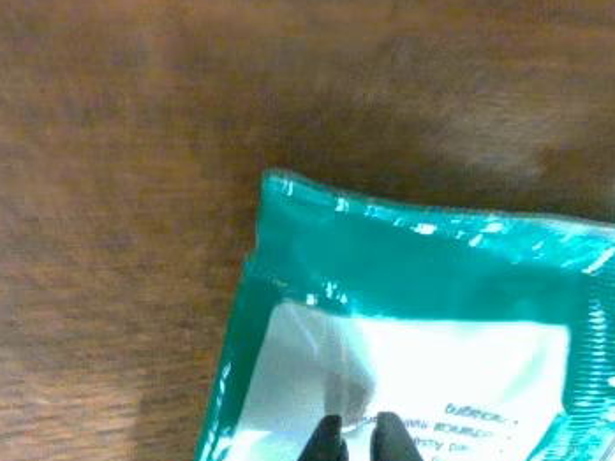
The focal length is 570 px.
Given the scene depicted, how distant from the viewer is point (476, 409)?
10.3 cm

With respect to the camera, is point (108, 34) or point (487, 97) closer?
point (108, 34)

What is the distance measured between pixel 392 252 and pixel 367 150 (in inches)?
0.67

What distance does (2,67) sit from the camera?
7.3 cm

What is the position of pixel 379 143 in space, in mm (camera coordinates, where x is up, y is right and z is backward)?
(14, 12, -92)

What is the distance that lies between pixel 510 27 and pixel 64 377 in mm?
90

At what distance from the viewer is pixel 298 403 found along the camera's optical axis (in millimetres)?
96

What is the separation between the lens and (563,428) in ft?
0.354

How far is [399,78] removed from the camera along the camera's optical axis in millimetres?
89

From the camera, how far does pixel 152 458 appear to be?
100 millimetres

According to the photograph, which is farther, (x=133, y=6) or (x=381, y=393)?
(x=381, y=393)

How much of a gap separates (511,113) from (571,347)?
0.045 m

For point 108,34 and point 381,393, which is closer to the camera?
point 108,34

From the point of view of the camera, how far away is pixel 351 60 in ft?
0.281

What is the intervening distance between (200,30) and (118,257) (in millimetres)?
34

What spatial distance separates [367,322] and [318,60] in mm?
42

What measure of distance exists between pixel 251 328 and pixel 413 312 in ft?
0.088

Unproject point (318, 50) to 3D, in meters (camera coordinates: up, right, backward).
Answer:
(0.026, 0.002, -0.084)

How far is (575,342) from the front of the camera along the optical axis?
103 millimetres

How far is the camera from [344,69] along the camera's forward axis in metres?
0.086

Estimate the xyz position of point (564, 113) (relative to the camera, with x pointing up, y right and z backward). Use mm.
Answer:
(22, 47, -101)
